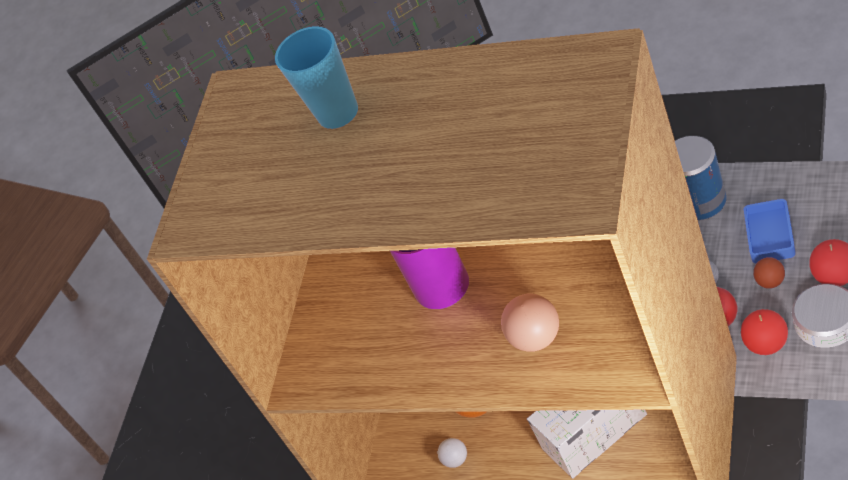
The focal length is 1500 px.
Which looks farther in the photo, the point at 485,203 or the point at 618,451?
the point at 618,451

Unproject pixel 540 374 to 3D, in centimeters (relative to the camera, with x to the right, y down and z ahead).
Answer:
(13.3, 15.4, 171.5)

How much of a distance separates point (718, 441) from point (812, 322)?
0.235 metres

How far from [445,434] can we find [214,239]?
2.070 ft

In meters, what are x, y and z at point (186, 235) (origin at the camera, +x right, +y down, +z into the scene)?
(-0.252, -0.005, 1.588)

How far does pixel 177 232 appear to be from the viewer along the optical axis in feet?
5.234

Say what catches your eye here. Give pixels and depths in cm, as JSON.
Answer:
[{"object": "can", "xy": [822, 315], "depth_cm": 197.6}, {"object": "cup", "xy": [318, 75], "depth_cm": 154.7}]

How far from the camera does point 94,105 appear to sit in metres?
2.103

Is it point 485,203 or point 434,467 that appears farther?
point 434,467

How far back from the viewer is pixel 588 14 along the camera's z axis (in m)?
3.874

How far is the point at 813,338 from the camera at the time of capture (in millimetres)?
1972

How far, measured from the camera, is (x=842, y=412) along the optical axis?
2946 millimetres

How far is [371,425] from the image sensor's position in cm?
211.0

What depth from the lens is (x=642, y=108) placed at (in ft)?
5.056

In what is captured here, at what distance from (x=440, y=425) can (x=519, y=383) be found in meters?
0.400

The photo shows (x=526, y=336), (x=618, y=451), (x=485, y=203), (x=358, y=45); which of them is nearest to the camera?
(x=485, y=203)

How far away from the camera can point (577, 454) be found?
6.401ft

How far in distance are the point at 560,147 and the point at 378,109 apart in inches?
8.87
